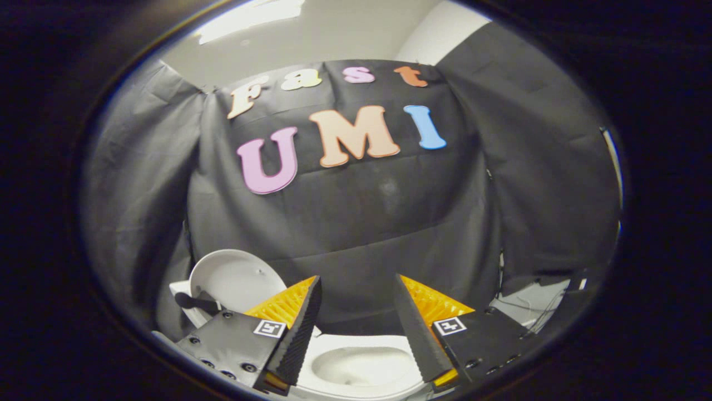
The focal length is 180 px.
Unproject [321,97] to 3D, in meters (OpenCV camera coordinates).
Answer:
(-0.185, -0.621, 0.723)

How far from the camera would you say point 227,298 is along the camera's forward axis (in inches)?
12.28

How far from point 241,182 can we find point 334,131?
0.48m

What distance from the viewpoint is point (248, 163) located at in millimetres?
684

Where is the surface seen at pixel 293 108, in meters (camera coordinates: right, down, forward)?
(-0.316, -0.543, 0.710)

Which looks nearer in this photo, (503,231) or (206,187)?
(206,187)

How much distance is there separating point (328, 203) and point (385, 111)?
0.57 metres

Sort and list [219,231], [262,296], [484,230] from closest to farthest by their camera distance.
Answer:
[262,296] → [219,231] → [484,230]

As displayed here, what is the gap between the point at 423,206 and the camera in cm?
74.3

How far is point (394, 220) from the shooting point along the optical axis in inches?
28.58

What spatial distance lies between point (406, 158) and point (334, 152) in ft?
1.01

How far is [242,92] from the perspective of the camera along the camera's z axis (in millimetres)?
681

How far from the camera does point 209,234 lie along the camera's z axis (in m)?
0.63

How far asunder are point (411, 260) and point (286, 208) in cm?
57.1

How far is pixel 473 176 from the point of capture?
801 mm

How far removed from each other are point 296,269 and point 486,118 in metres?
1.36

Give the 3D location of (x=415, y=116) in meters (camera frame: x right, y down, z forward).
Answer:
(0.277, -0.522, 0.769)

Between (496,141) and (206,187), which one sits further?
(496,141)

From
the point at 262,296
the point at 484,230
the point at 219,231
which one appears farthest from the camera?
the point at 484,230

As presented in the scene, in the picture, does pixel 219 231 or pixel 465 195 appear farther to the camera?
pixel 465 195

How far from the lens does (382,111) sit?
2.442ft

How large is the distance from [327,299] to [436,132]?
3.301ft

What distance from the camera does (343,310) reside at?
0.65 metres
